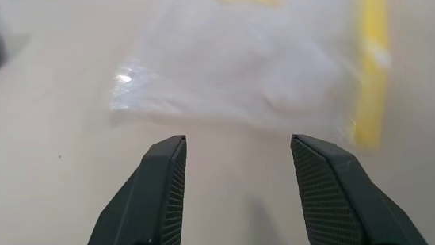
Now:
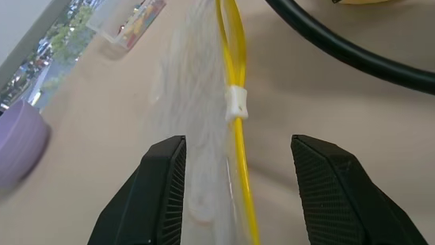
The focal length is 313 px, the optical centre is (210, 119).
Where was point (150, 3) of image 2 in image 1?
out of view
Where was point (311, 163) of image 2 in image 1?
on the gripper
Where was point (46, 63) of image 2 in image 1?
out of view
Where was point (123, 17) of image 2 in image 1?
out of view
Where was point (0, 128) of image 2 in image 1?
out of view
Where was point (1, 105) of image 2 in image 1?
out of view
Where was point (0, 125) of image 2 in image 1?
out of view
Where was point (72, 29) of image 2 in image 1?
out of view
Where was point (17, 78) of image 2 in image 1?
out of view
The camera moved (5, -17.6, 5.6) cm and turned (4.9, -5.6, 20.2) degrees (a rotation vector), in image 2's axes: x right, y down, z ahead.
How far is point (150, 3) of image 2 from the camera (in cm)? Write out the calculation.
Same point in image 1: out of view, so can't triangulate
Estimated depth ≈ 41.2 cm
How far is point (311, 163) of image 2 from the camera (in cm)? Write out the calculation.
Same point in image 1: it moves with the camera, so can't triangulate
Estimated depth ≈ 8.7 cm
